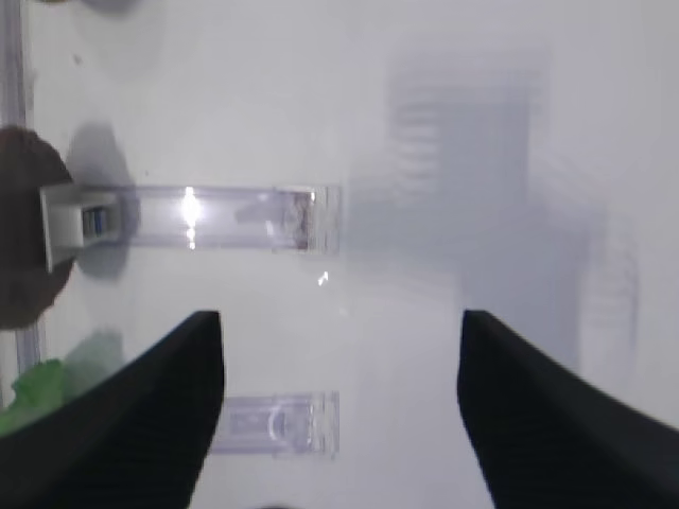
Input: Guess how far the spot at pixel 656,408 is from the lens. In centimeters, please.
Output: 31.4 centimeters
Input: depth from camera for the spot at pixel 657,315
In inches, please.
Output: 11.9 inches
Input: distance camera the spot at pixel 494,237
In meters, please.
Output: 0.292 meters
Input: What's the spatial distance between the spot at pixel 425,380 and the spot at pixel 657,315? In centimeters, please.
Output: 13.9 centimeters
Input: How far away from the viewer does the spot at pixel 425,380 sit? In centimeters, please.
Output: 30.5 centimeters
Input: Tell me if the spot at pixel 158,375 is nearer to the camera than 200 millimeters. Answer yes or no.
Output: yes
